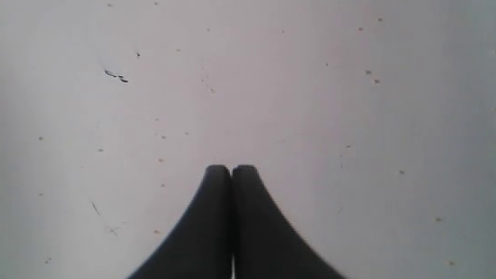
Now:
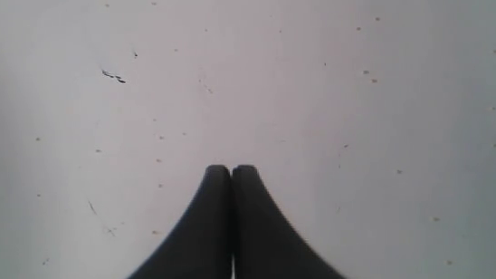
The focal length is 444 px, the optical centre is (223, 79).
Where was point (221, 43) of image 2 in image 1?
[223, 43]
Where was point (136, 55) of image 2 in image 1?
[138, 55]
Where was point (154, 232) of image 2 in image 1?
[155, 231]
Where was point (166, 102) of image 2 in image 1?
[168, 102]
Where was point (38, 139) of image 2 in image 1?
[40, 138]
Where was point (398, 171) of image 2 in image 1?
[400, 172]
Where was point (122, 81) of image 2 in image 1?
[125, 80]
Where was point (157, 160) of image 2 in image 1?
[159, 160]
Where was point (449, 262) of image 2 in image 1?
[450, 262]
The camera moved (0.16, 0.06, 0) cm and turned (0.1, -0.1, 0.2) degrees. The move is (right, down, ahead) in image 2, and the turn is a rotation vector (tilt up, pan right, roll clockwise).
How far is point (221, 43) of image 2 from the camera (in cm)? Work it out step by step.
Same point in image 1: (223, 43)
Lens distortion: small
Without the rotation = (223, 43) rotated by (-0.1, 0.1, -0.2) degrees = (224, 44)
Disparity in x = 224 − 221 = 3 px, too small to triangulate
Depth by eye ≈ 24.5 cm
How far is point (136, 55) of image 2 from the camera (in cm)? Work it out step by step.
Same point in image 1: (138, 55)
Lens distortion: small
Without the rotation = (138, 55) rotated by (-0.1, 0.1, -0.2) degrees = (139, 56)
Disparity in x = 139 − 136 = 3 px, too small to triangulate
Depth by eye ≈ 24.6 cm
